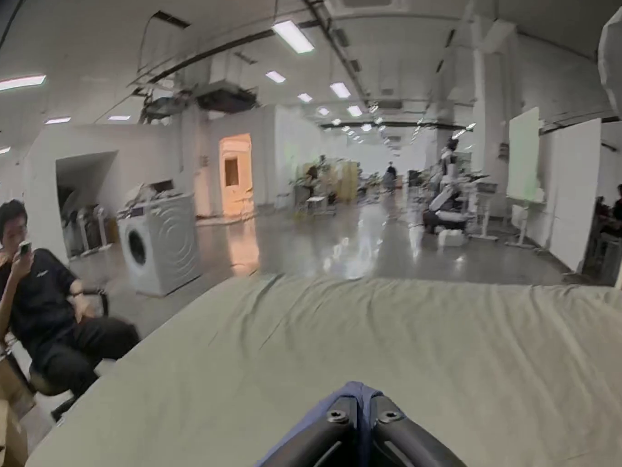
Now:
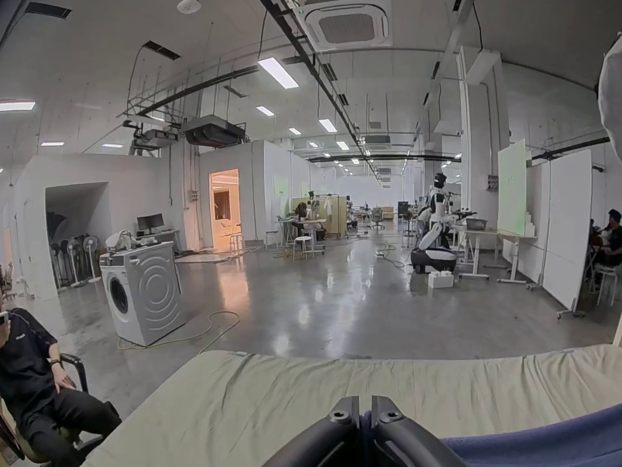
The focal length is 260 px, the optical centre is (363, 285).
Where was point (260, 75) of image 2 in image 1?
[273, 39]
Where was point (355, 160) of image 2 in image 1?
[366, 127]
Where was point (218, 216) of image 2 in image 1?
[227, 182]
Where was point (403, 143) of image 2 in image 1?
[416, 110]
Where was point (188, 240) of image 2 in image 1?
[198, 205]
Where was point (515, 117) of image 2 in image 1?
[529, 89]
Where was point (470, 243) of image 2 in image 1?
[480, 209]
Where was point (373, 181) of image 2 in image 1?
[383, 149]
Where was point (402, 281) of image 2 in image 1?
[412, 240]
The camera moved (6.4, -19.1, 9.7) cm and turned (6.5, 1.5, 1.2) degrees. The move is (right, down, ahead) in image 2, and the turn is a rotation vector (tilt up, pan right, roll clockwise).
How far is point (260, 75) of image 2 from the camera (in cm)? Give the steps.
Match in image 1: (273, 39)
Lens distortion: too large to triangulate
Depth ≈ 447.0 cm
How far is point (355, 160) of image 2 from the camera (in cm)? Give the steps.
Match in image 1: (366, 127)
Lens distortion: too large to triangulate
Depth ≈ 661.0 cm
